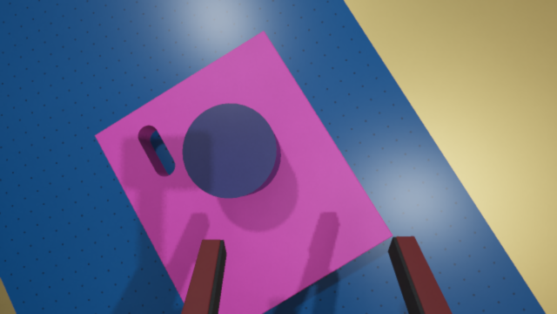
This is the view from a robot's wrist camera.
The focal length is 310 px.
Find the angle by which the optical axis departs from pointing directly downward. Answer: About 6°.
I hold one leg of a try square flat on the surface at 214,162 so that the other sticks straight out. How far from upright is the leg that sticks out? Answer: About 0°.
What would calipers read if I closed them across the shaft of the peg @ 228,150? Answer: About 5 centimetres.
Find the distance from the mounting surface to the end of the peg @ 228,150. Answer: About 3 centimetres.
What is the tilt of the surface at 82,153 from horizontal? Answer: About 0°.
